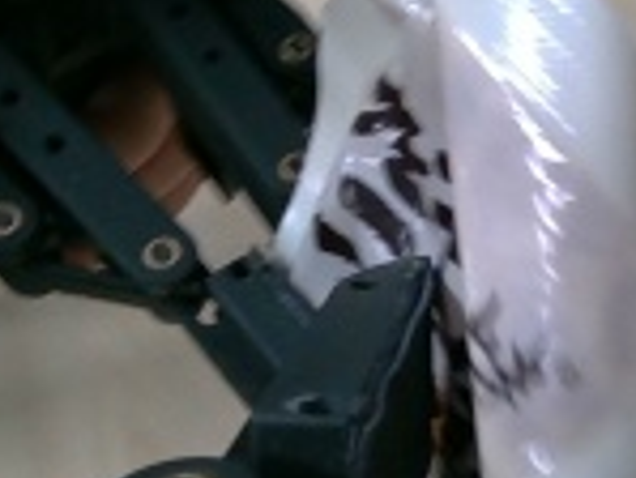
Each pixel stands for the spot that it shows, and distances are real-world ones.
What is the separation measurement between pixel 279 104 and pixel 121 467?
0.509ft

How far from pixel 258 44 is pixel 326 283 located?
0.055 metres

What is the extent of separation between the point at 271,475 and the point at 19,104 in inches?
4.56

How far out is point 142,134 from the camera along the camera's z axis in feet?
0.645

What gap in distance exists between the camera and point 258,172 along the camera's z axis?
0.558 feet

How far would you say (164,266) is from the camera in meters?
0.158

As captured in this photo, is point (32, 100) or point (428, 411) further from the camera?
point (32, 100)

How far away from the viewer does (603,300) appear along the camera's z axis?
0.332 ft

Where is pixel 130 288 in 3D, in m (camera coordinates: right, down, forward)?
(-0.029, 0.008, 0.162)

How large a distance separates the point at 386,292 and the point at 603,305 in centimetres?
2.6

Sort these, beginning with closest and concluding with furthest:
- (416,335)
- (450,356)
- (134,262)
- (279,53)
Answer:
(416,335)
(450,356)
(134,262)
(279,53)

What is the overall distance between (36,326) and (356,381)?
1.011 ft

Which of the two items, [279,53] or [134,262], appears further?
[279,53]

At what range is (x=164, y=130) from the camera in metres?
0.199

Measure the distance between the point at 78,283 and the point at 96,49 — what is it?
0.155ft

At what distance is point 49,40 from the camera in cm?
18.4

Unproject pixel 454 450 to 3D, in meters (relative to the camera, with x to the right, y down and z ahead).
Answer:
(0.018, 0.028, 0.123)

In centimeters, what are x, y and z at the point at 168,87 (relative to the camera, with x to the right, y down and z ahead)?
(-2.6, -2.8, 18.5)

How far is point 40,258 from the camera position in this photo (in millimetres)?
168

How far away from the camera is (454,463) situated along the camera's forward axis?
123mm

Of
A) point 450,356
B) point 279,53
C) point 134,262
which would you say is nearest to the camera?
point 450,356

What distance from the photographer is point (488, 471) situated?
10.6cm

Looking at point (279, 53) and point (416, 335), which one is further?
point (279, 53)
